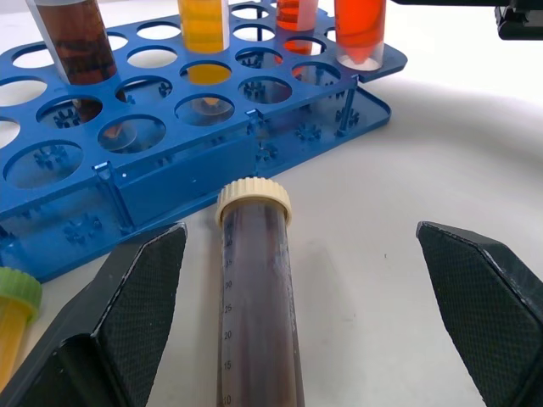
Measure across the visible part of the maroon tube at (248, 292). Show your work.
True span ≈ 2.6 cm
Edge pixels: (222, 292), (292, 292)
Span in pixels = 292 − 222 = 70 px
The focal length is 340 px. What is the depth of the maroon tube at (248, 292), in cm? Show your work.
Distance from the camera = focal length × true span ÷ span in pixels = 340 × 2.6 ÷ 70 = 12.6 cm
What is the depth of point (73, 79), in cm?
17.3
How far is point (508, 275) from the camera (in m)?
0.066
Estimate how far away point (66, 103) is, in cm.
17.7
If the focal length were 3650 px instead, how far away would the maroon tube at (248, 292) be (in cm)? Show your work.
Distance from the camera = focal length × true span ÷ span in pixels = 3650 × 2.6 ÷ 70 = 135.6 cm
